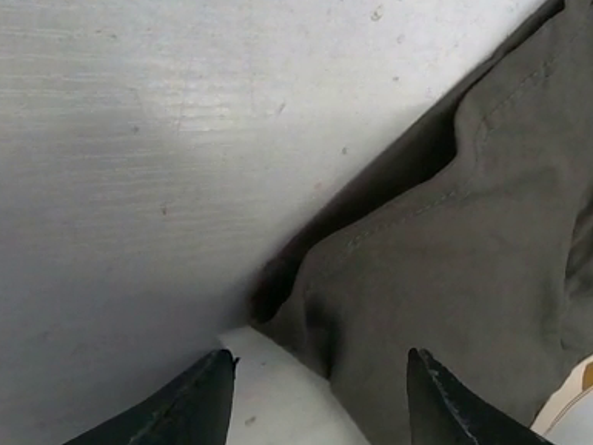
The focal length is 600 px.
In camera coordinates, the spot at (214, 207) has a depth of 12.9 centimeters.
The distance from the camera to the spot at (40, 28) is 9.8 centimeters.
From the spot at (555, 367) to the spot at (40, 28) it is 22.7 centimeters.
